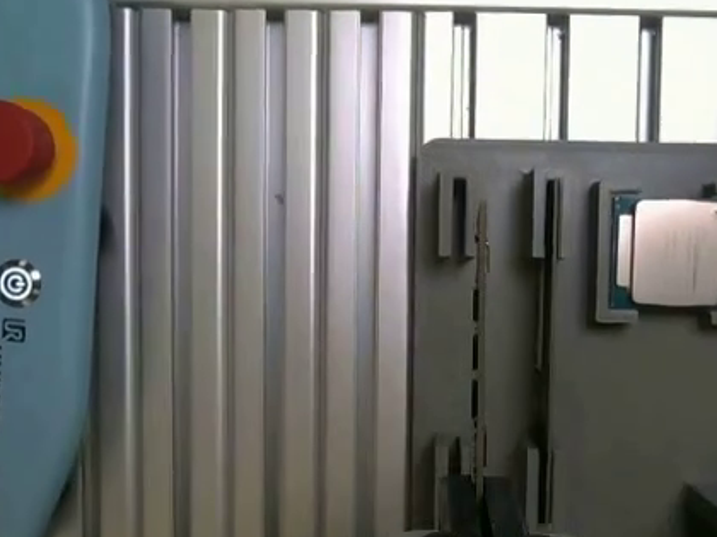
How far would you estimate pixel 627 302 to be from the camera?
0.863ft

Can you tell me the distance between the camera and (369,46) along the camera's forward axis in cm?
29.6

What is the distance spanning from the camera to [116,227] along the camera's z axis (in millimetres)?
300

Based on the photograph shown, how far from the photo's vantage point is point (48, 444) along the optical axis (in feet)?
0.853

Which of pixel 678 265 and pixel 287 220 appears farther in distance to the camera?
pixel 287 220

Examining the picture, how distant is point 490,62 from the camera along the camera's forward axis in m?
0.287

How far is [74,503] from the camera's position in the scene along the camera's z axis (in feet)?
0.980

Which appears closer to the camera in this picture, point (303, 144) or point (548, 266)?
point (548, 266)

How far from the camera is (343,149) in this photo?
293 mm

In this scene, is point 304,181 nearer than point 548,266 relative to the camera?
No

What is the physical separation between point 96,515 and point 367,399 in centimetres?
13.3

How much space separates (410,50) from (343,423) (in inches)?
6.41

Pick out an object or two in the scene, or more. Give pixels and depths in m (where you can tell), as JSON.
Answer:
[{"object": "processor chip", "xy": [680, 253], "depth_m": 0.258}, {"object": "ram", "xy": [480, 341]}, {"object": "red stop button", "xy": [4, 142], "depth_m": 0.240}]

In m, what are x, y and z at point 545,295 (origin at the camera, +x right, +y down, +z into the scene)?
(0.074, 0.011, 0.261)

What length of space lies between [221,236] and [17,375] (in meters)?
0.095

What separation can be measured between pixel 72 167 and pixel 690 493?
0.278 m

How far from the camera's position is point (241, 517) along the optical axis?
292mm

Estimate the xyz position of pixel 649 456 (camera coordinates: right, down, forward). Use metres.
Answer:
(0.123, 0.080, 0.271)
